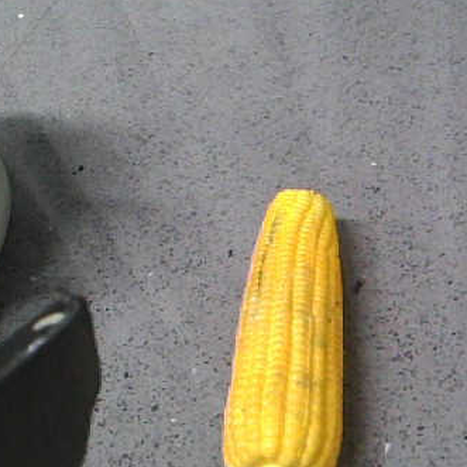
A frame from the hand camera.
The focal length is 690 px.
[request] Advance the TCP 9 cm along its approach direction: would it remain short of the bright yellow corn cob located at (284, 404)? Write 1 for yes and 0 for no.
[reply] 1
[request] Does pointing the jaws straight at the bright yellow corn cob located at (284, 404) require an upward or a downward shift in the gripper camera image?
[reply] Down.
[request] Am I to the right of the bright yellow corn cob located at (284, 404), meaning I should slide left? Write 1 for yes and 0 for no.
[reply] 1
